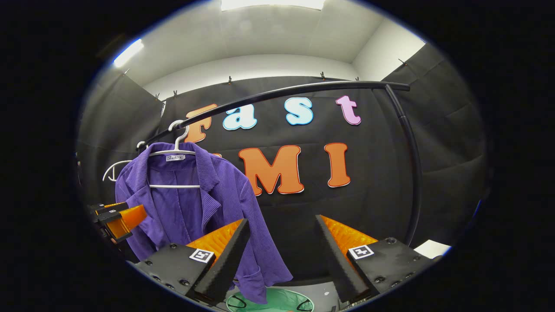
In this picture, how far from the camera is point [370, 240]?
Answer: That's 2.9 in.
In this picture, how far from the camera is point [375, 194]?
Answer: That's 31.0 in.
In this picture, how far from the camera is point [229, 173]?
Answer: That's 13.8 in.
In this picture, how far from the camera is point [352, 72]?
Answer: That's 65.5 in.
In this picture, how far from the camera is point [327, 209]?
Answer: That's 30.4 in.
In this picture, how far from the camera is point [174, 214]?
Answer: That's 10.6 in.
